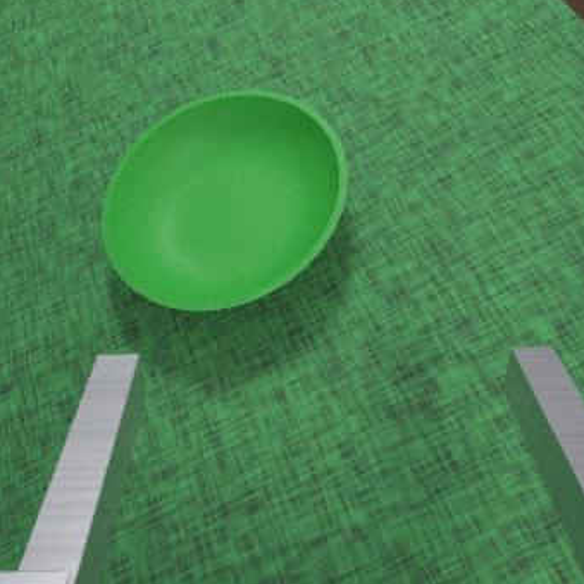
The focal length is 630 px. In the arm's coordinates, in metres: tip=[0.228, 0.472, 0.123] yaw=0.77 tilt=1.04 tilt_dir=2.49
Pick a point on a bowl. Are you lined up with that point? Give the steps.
Bowl: at (224, 200)
Where the gripper would land if it went straight down: (364, 432)
Error right in the image ~ -0.051 m
Error up in the image ~ 0.098 m
Image right, in the arm's axes = (cos(yaw), sin(yaw)) = (cos(0.77), sin(0.77)) = (0.718, 0.696)
Image up, in the arm's axes = (-sin(yaw), cos(yaw)) = (-0.696, 0.718)
Move = error right * image right + error up * image up = -0.051 * (0.718, 0.696) + 0.098 * (-0.696, 0.718) = (-0.105, 0.035) m
New position = tip + move = (0.228, 0.472) + (-0.105, 0.035) = (0.123, 0.507) m
Length of the move = sqrt((-0.105)**2 + 0.035**2) = 0.111 m
Lined up (within 0.02 m)? 0.111 >= 0.02, so no
